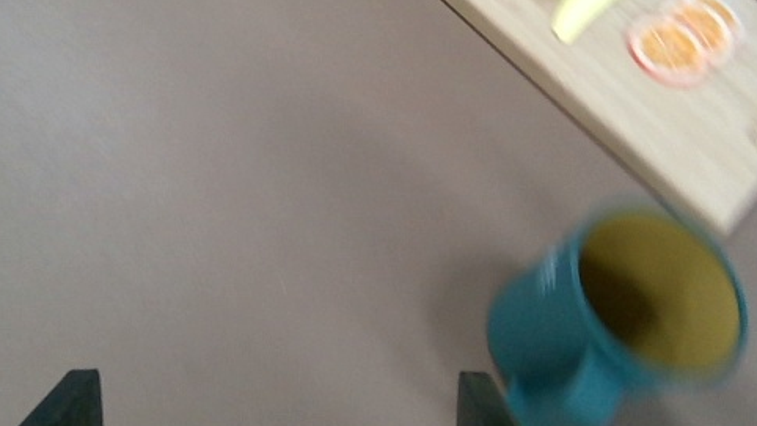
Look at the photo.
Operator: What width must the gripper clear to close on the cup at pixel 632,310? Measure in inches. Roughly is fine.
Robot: Approx. 3in
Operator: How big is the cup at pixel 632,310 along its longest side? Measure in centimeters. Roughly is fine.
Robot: Approx. 12cm
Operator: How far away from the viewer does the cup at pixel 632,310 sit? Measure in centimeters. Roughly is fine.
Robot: Approx. 31cm
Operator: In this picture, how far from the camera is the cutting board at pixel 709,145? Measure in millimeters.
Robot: Approx. 421mm
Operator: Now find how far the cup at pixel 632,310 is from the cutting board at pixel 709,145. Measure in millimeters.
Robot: Approx. 184mm
